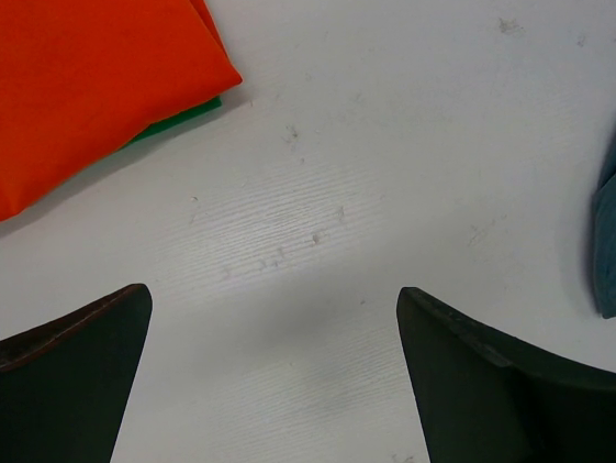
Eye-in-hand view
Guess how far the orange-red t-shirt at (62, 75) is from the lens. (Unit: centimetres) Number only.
29.2

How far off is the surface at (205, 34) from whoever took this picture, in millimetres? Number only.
299

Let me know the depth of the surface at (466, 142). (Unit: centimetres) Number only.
34.9

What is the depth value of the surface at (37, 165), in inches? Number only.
11.9

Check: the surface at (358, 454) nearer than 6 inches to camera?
No

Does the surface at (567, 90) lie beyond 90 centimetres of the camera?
No

